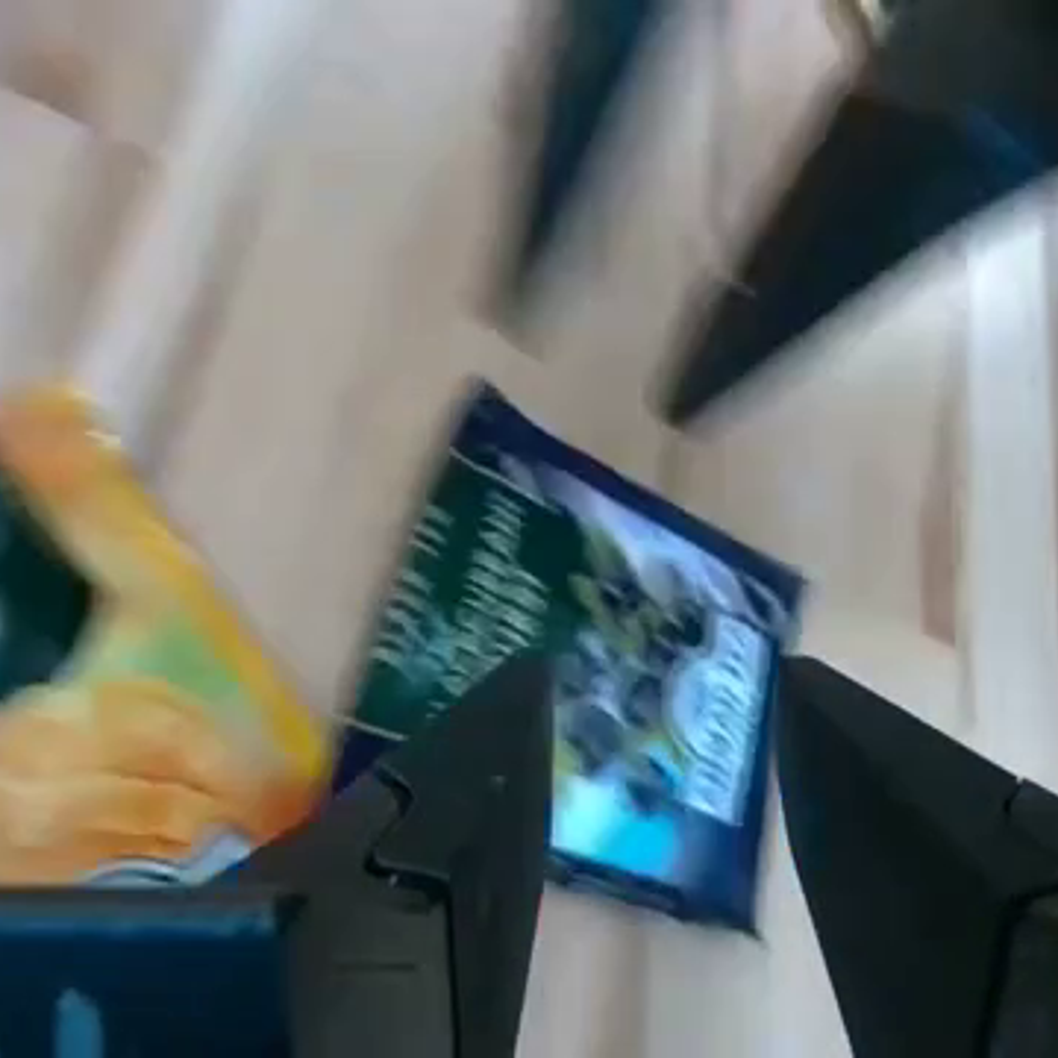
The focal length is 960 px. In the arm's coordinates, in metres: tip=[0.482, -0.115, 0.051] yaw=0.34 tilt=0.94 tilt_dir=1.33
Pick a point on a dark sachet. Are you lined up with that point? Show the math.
Dark sachet: at (562, 562)
Going straight down, the gripper lands at: (523, 746)
Error right in the image ≈ 0.003 m
Error up in the image ≈ 0.027 m
Image right, in the arm's axes = (cos(yaw), sin(yaw)) = (cos(0.34), sin(0.34)) = (0.943, 0.333)
Image up, in the arm's axes = (-sin(yaw), cos(yaw)) = (-0.333, 0.943)
Move = error right × image right + error up × image up = 0.003 × (0.943, 0.333) + 0.027 × (-0.333, 0.943) = (-0.006, 0.026) m
Target = tip + move = (0.482, -0.115) + (-0.006, 0.026) = (0.476, -0.089) m
Length of the move = √((-0.006)² + 0.026²) = 0.027 m
Lined up (within 0.02 m)? 0.027 ≥ 0.02, so no
